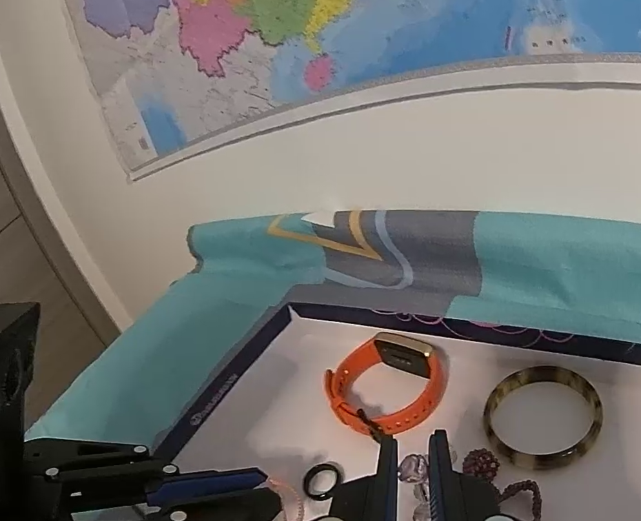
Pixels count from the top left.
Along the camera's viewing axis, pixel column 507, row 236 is 27.9 centimetres out.
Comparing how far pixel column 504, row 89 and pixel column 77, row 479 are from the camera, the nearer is pixel column 77, row 479.
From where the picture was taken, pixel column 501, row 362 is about 21.7 centimetres away.
